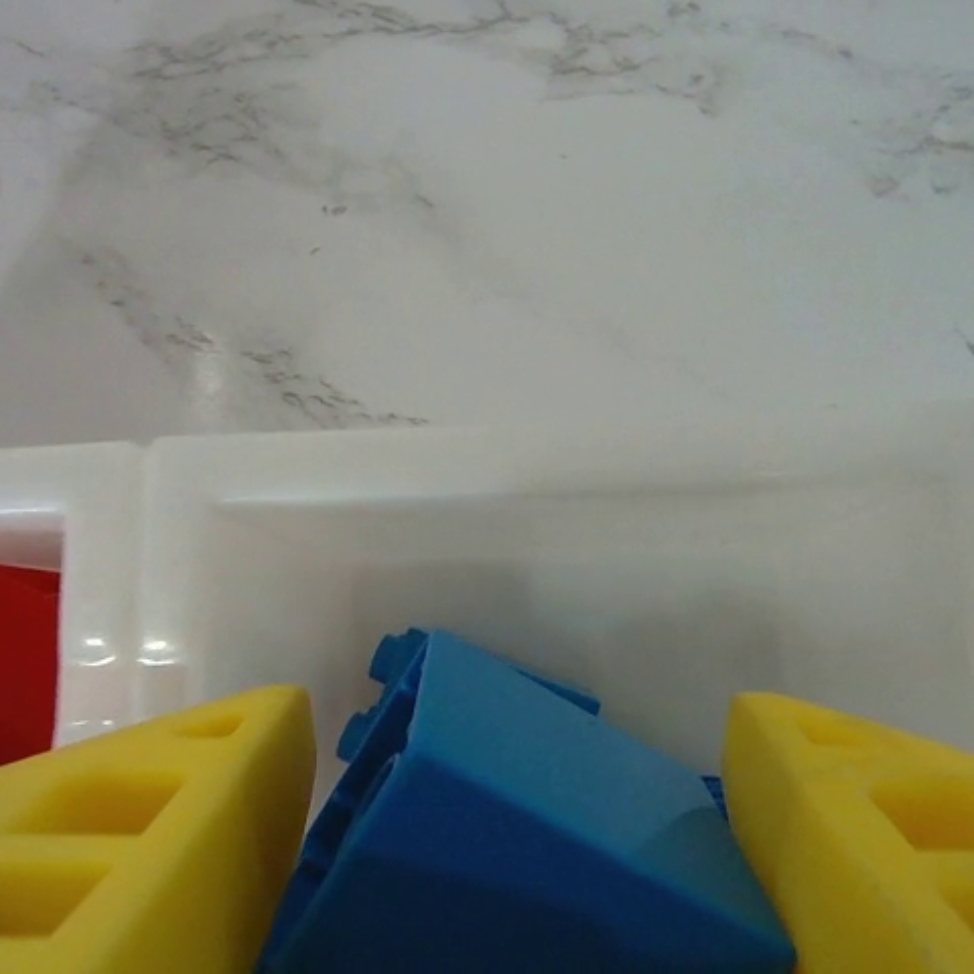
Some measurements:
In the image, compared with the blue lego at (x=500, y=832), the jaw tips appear higher.
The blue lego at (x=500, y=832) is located 32 millimeters from the end effector's fingertips.
